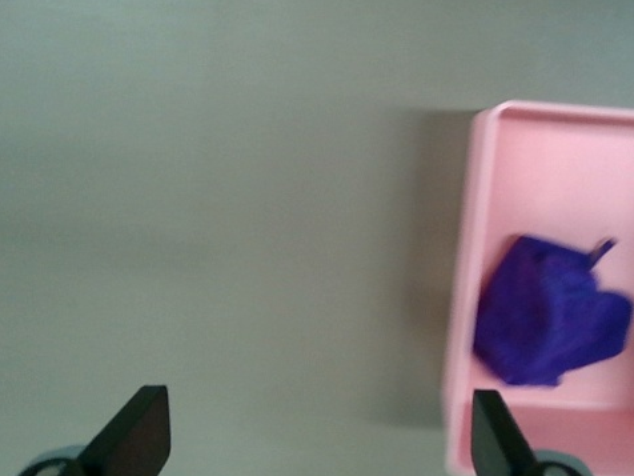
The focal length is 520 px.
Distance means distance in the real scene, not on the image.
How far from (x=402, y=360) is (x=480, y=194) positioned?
217 millimetres

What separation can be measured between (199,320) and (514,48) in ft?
1.33

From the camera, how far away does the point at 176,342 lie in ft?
1.81

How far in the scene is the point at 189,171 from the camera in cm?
50.1

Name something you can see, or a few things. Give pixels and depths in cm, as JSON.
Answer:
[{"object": "pink bin", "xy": [464, 291], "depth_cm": 44.7}, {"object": "cloth", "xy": [553, 311], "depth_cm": 45.4}]

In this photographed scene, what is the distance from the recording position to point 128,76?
18.96 inches

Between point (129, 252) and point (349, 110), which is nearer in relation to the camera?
point (349, 110)

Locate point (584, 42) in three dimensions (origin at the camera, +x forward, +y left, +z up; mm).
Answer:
(437, -241, 177)

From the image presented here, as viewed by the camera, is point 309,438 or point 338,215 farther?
point 309,438

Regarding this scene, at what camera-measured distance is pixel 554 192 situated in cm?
47.6

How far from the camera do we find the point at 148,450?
0.14m

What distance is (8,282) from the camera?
55.0 cm

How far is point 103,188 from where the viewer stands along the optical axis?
0.51 meters

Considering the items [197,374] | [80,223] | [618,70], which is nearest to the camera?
[618,70]

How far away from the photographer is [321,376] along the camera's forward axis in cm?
55.0

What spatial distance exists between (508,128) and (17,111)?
460 mm

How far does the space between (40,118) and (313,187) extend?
0.868ft

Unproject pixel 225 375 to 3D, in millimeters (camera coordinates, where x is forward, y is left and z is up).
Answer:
(559, 95, -144)
